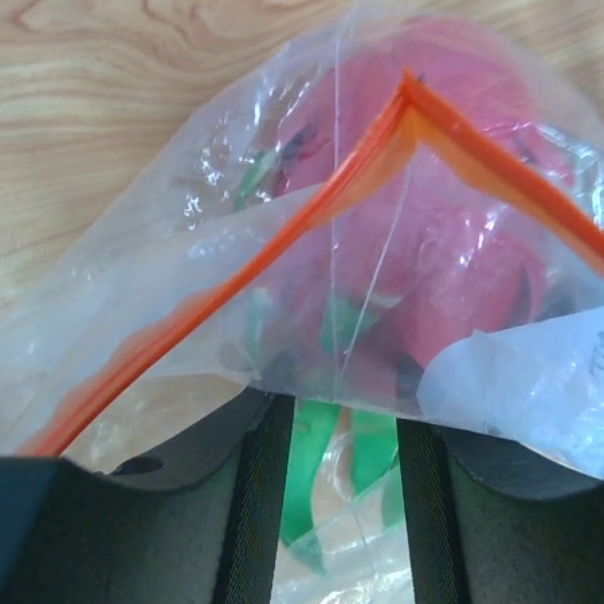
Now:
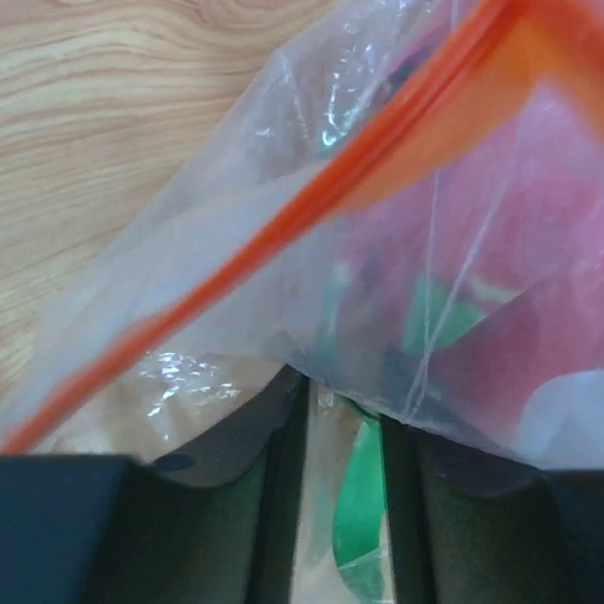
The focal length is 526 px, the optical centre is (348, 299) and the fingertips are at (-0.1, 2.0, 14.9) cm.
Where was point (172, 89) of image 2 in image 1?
[129, 112]
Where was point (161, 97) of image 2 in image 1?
[119, 118]
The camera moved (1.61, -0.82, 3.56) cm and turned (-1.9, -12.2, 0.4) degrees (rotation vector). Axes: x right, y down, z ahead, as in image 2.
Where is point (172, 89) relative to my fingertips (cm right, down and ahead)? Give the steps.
Match in image 1: (129, 112)
Lens distortion: small
Corrected for the turn = (129, 112) rotated by (1.9, 12.2, -0.4) degrees = (248, 105)
Parallax in x = 248 - 172 = 76 px
Pixels from centre = 248 - 348 = -100 px
Depth = (focal length * move right - pixels from centre * move ahead) / parallax = (526 * 1.61 - (-100) * 3.56) / 76 = (846.86 - (-356)) / 76 = 1202.86 / 76 = 15.8 cm
Right of the camera = (x - centre x) * depth / focal length = (172 - 348) * 15.8 / 526 = -5.3 cm
Down from the camera = (y - centre y) * depth / focal length = (89 - 299) * 15.8 / 526 = -6.3 cm
Offset = (right, down, depth) - fingertips = (-5.3, -6.3, 15.8) - (-0.1, 2.0, 14.9) = (-5.2, -8.3, 0.9) cm
Would the fingertips close on that exact spot? no
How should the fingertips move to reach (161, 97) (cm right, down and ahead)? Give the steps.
Match in image 1: (119, 118)
Lens distortion: small
Corrected for the turn = (119, 118) rotated by (1.9, 12.2, -0.4) degrees = (240, 112)
Parallax in x = 240 - 161 = 79 px
Pixels from centre = 240 - 348 = -108 px
Depth = (focal length * move right - pixels from centre * move ahead) / parallax = (526 * 1.61 - (-108) * 3.56) / 79 = (846.86 - (-384.48)) / 79 = 1231.34 / 79 = 15.6 cm
Right of the camera = (x - centre x) * depth / focal length = (161 - 348) * 15.6 / 526 = -5.5 cm
Down from the camera = (y - centre y) * depth / focal length = (97 - 299) * 15.6 / 526 = -6.0 cm
Offset = (right, down, depth) - fingertips = (-5.5, -6.0, 15.6) - (-0.1, 2.0, 14.9) = (-5.4, -8.0, 0.7) cm
Would the fingertips close on that exact spot? no
